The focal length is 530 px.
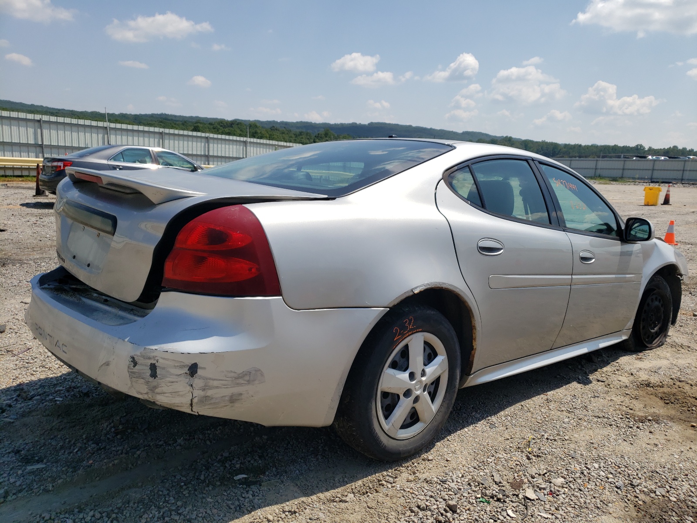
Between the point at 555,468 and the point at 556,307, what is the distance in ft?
3.28

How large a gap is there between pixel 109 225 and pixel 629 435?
2.91 meters

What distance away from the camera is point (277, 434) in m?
2.75

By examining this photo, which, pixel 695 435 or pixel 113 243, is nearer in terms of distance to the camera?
pixel 113 243

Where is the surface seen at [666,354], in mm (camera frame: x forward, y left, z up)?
(4316, -2588, -761)

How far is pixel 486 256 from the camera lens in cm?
272

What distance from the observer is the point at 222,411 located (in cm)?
198

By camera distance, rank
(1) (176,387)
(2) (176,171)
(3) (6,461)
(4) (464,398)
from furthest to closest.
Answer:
(4) (464,398)
(2) (176,171)
(3) (6,461)
(1) (176,387)

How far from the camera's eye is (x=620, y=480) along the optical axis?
251cm

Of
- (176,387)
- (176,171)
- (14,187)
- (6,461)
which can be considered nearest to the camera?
(176,387)

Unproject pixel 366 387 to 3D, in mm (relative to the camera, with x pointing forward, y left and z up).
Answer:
(2250, -77, -534)

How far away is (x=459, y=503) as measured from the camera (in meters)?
2.27

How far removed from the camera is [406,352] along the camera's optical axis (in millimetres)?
2443

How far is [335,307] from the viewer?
211 centimetres

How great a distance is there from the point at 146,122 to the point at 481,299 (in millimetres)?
53045

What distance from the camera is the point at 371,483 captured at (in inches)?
93.6

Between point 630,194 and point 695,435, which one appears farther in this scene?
point 630,194

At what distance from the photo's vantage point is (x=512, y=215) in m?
3.04

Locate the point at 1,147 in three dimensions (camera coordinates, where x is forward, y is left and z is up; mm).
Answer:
(23141, 15130, 4993)

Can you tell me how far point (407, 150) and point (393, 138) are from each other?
0.47 meters

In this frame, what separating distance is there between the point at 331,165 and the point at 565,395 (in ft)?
7.05

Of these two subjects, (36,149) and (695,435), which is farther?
(36,149)

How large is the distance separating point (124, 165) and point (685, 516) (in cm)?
941
